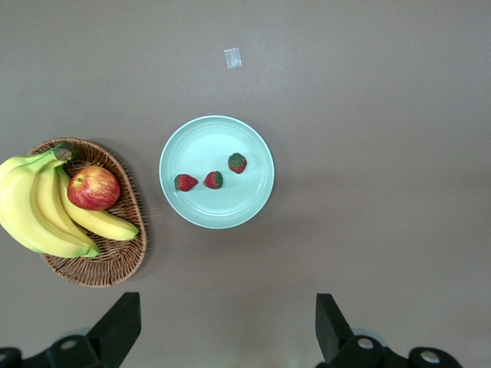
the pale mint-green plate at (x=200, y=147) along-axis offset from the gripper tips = 0.369 m
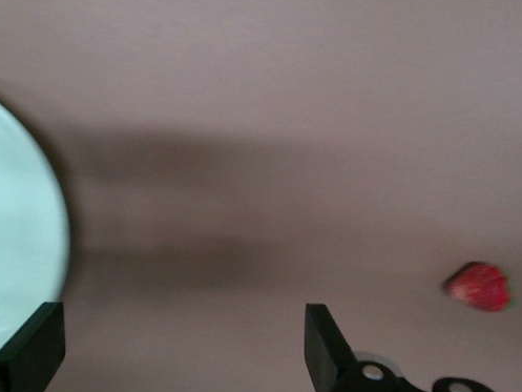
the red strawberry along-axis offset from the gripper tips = 0.104 m
